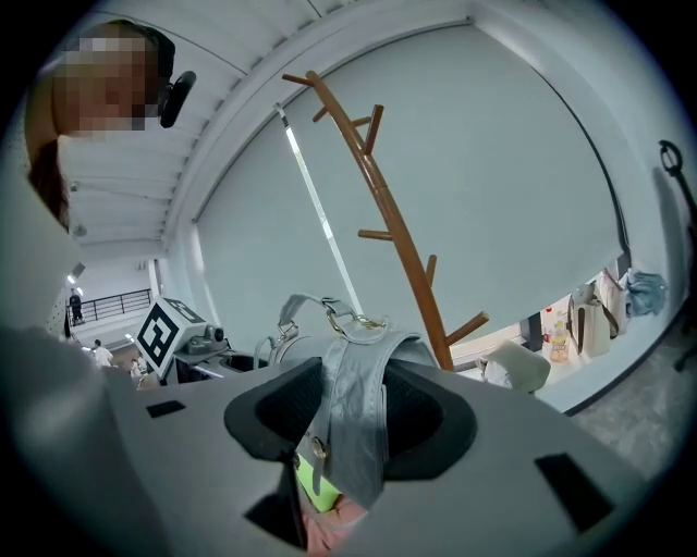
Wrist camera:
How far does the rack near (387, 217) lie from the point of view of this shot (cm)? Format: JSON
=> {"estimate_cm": 28.2}
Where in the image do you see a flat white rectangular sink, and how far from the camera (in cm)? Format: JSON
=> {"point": null, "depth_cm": null}
